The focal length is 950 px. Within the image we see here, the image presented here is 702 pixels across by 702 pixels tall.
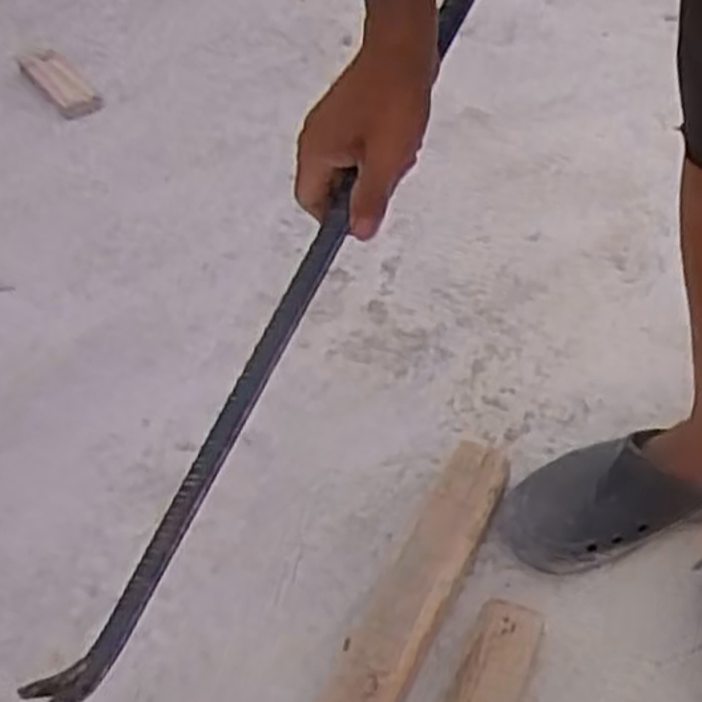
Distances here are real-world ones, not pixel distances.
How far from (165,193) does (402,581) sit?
0.688 meters

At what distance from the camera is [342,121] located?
1.960 ft

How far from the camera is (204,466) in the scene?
2.087ft

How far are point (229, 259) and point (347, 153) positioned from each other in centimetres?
60.1

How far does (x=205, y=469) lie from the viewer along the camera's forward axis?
63.6 cm

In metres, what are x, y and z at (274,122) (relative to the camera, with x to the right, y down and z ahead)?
(-0.103, -0.313, 1.346)

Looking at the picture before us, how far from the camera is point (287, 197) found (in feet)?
4.103

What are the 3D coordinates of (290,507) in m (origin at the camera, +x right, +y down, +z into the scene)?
(-0.056, 0.149, 0.901)

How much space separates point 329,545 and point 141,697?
0.204 m

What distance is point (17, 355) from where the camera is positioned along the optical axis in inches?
42.51

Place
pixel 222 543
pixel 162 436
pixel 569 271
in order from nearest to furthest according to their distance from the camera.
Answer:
1. pixel 222 543
2. pixel 162 436
3. pixel 569 271

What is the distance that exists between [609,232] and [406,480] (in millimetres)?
434

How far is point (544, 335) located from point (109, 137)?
70.0 cm

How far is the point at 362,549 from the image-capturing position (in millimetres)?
866

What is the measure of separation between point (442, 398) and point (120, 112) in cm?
71.7

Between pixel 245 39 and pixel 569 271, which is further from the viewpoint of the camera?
pixel 245 39

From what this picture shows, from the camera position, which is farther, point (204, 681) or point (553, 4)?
point (553, 4)

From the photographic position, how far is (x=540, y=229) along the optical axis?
114.8 cm

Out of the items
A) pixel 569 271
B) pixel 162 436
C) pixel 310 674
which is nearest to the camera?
pixel 310 674

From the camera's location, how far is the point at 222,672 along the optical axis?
80.1 centimetres

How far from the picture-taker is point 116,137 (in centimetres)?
137.3

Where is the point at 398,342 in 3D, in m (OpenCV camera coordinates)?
(0.053, -0.009, 1.040)
